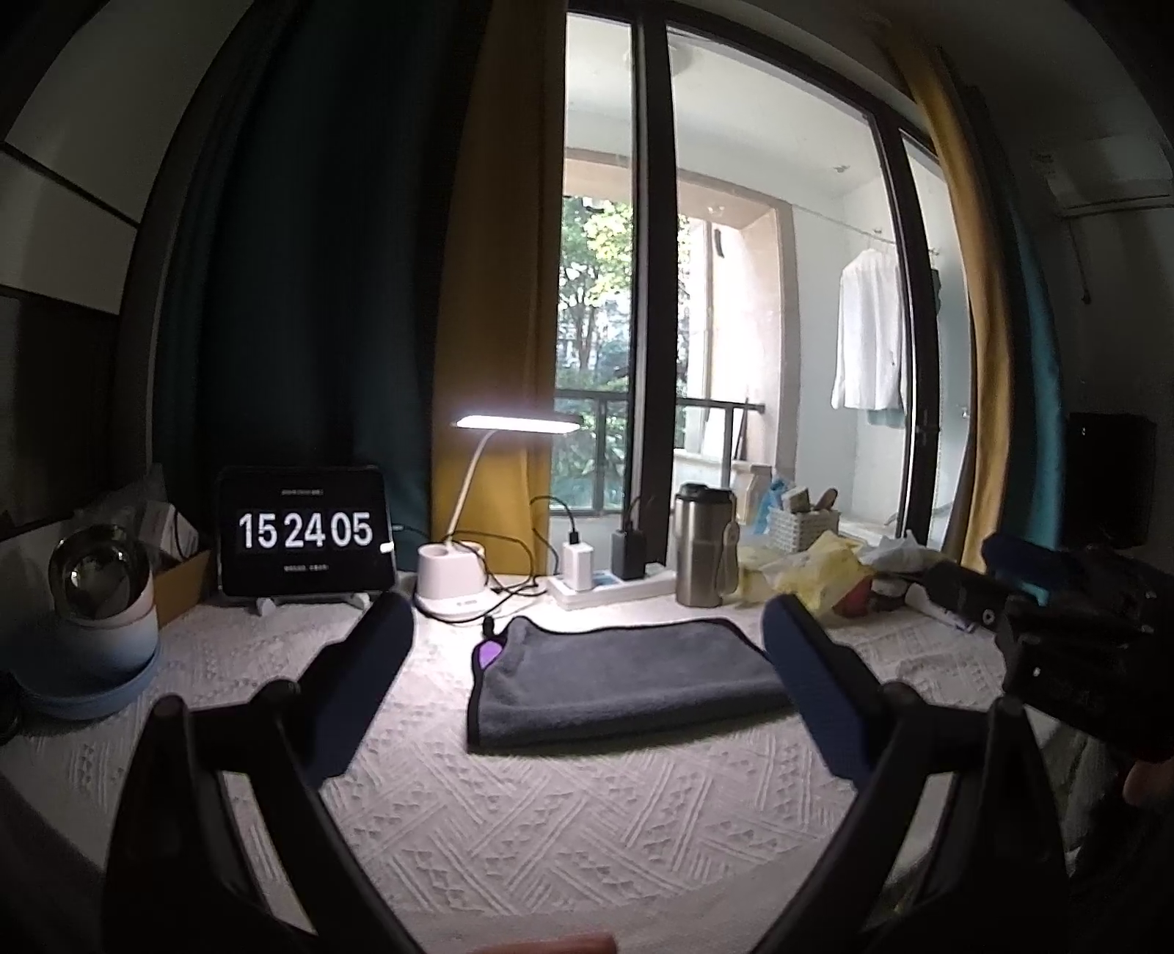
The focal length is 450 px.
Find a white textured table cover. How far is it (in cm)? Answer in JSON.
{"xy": [588, 823], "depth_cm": 22.3}
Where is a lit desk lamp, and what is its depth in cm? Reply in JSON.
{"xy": [456, 588], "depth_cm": 56.3}
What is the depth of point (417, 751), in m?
0.276
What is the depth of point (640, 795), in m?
0.250
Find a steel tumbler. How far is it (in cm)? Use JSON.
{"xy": [703, 545], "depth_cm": 57.8}
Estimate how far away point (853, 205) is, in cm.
201.1
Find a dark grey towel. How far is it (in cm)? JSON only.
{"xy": [624, 679], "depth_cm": 39.2}
